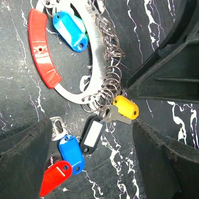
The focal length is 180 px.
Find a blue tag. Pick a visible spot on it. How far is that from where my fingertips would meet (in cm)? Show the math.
Where the fingertips would meet: pixel (91, 122), depth ≈ 14.9 cm
Blue tag: pixel (71, 153), depth ≈ 20.1 cm
Forward = object depth − fingertip depth = 20.1 − 14.9 = 5.2 cm
Right of the fingertips ≈ -2.3 cm
Down from the fingertips ≈ 4.1 cm
Straight-line distance = √(forward² + right² + down²) = √(5.2² + (-2.3)² + 4.1²) = 7.0 cm
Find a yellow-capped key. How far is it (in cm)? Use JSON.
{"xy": [126, 107], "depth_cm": 23.8}
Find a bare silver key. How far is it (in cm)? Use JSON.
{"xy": [57, 126], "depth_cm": 19.7}
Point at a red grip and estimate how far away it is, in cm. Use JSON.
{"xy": [42, 54], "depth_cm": 18.5}
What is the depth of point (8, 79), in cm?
17.3
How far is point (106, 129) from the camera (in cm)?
23.0
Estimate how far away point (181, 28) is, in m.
0.190
